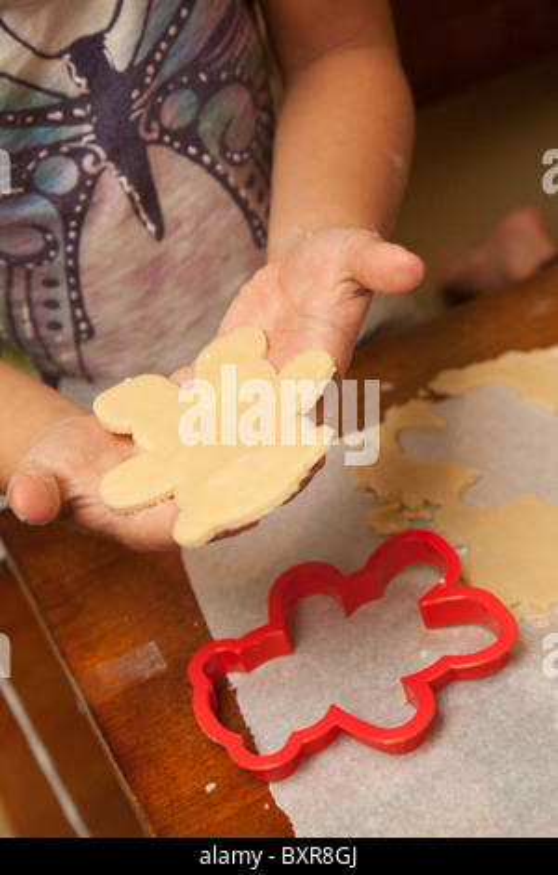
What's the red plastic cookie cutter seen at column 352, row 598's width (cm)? It measures about 6.6 cm.
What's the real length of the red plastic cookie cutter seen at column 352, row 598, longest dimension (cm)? I'd put the red plastic cookie cutter seen at column 352, row 598 at 10.4 cm.
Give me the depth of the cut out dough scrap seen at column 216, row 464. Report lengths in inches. The camera is 18.6 in from the cut out dough scrap seen at column 216, row 464.
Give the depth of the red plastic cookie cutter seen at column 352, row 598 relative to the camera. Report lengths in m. Roughly 0.511 m from the viewpoint.
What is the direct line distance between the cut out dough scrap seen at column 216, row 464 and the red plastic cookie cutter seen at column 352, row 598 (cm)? Roughly 7.4 cm.
